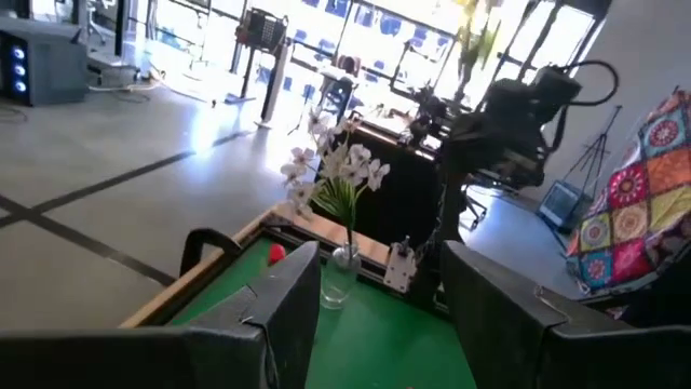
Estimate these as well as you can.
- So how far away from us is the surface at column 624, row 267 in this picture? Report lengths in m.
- approximately 2.69 m
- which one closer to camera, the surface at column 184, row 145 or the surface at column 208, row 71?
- the surface at column 184, row 145
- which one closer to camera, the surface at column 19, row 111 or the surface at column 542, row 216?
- the surface at column 19, row 111
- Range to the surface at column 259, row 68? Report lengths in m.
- approximately 4.57 m
